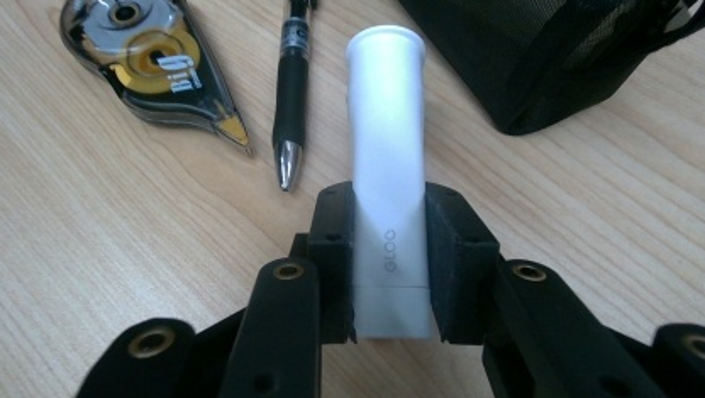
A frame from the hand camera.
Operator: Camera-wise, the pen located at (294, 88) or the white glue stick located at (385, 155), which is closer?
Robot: the white glue stick
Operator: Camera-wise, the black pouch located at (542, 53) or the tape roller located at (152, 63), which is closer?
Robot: the black pouch
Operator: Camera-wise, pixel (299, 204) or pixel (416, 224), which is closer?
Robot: pixel (416, 224)
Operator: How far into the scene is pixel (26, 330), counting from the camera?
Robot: 11.1 centimetres
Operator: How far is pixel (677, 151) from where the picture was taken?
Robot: 13.6 centimetres
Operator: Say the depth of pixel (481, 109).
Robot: 14.3 centimetres
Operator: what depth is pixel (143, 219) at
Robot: 12.5 centimetres
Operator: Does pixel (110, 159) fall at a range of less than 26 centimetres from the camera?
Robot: yes
